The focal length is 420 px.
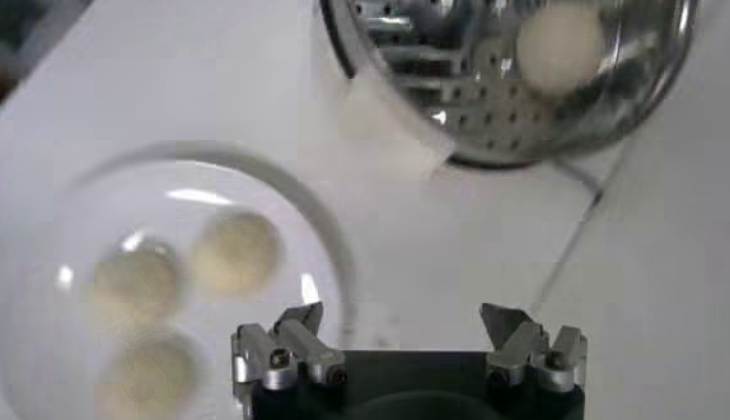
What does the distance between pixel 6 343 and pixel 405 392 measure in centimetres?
42.6

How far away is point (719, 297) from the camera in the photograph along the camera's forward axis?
1.688 ft

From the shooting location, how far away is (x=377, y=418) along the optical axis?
127mm

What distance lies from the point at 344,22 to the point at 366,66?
3.8cm

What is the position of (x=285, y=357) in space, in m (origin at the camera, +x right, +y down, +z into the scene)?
(-0.028, 0.052, 0.149)

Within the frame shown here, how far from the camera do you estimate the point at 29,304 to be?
39.4 cm

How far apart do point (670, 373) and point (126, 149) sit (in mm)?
679

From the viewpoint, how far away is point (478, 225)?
0.493 m

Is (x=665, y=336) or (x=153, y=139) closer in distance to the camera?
(x=153, y=139)

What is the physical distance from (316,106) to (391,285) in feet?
0.704

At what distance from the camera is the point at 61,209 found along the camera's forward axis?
1.322 ft

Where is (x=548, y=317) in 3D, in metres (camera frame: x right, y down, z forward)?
(0.229, 0.134, 0.506)

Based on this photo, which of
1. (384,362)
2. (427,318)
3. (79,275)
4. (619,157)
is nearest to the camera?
(384,362)

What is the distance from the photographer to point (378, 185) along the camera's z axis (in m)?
0.468

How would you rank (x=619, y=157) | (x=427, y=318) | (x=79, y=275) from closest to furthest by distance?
1. (x=79, y=275)
2. (x=427, y=318)
3. (x=619, y=157)

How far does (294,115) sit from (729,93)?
1.833 ft

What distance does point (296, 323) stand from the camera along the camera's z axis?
0.590ft

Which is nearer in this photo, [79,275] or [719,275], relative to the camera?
[79,275]

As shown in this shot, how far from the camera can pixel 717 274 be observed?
1.692 ft

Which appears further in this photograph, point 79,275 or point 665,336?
point 665,336

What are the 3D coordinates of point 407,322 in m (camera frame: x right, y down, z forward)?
(0.049, 0.128, 0.472)

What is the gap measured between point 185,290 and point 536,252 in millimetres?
402

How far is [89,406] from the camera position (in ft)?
1.311
